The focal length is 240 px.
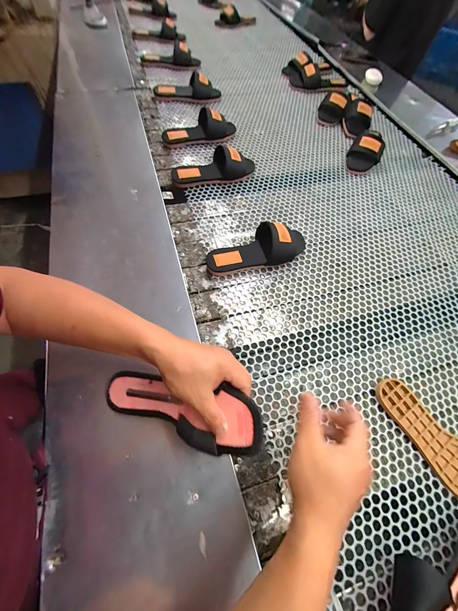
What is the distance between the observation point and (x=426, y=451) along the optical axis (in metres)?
0.370

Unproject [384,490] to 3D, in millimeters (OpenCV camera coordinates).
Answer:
(229, 272, 347)

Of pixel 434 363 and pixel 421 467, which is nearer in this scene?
pixel 421 467

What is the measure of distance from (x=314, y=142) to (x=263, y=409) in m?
0.815

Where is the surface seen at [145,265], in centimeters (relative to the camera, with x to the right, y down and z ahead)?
(-16.5, -7.9, 46.5)

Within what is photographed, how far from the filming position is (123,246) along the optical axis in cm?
48.1

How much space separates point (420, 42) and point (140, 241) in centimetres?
152.0

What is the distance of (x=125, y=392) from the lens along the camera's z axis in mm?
340

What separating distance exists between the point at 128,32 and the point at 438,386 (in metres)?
1.657

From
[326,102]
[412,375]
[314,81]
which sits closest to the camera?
[412,375]

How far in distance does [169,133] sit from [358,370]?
2.553 feet

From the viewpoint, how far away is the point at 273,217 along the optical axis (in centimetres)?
59.5

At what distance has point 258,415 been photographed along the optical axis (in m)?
0.276

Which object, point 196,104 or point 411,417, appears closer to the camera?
point 411,417

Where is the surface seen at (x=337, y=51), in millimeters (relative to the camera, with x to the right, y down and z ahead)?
(480, -1118, 1040)

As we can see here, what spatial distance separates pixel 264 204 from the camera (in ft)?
2.019

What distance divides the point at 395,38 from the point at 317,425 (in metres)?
1.621

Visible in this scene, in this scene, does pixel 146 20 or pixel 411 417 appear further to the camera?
pixel 146 20

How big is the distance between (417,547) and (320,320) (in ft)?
1.119

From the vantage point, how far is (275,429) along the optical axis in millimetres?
373

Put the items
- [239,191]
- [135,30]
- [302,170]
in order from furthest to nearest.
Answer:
[135,30] → [302,170] → [239,191]

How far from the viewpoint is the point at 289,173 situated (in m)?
0.682

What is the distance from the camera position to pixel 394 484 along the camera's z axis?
1.149ft
